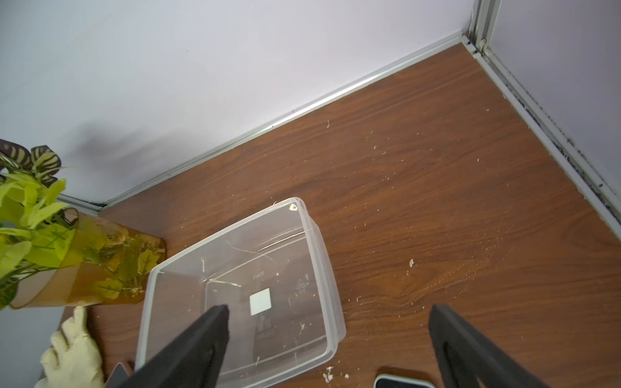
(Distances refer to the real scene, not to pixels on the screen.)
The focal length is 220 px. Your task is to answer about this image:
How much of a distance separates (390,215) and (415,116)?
0.618 ft

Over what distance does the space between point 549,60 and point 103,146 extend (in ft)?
2.885

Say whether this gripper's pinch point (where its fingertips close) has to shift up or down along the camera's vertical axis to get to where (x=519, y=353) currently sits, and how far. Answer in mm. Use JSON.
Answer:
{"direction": "down", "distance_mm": 112}

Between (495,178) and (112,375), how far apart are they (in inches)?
30.42

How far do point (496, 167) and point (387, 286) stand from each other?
230 mm

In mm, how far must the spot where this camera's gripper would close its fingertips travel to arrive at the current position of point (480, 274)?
284

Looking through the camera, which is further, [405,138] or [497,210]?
[405,138]

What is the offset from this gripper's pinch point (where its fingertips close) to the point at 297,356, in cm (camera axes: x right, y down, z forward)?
(-2.6, 16.9, 22.1)

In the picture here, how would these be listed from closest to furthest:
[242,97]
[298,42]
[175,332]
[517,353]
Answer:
[517,353]
[175,332]
[298,42]
[242,97]

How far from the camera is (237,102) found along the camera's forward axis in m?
0.495

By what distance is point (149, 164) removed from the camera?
0.596 meters

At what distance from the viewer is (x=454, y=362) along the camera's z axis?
0.077 meters

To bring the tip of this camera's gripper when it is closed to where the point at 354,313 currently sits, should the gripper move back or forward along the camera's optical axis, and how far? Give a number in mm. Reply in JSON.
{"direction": "forward", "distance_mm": 221}

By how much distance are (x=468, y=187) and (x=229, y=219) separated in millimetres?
452

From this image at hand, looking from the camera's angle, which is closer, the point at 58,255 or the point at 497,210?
the point at 497,210

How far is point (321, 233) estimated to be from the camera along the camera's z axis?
1.266ft

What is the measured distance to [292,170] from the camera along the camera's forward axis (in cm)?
46.9

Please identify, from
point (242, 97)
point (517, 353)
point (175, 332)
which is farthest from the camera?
point (242, 97)

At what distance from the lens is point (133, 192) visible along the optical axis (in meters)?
0.660

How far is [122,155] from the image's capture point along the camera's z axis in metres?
0.557

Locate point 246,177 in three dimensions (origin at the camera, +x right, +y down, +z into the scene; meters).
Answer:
(-0.162, -0.038, 0.517)

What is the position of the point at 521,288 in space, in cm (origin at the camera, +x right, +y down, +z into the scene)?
(24.6, 10.5, 25.9)

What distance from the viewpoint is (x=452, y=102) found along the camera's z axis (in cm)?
39.1

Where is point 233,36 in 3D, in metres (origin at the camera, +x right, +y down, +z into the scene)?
(-0.146, -0.261, 0.385)

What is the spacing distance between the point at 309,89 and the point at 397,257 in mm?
380

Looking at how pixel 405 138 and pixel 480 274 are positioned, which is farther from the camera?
pixel 405 138

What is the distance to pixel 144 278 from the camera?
1.557ft
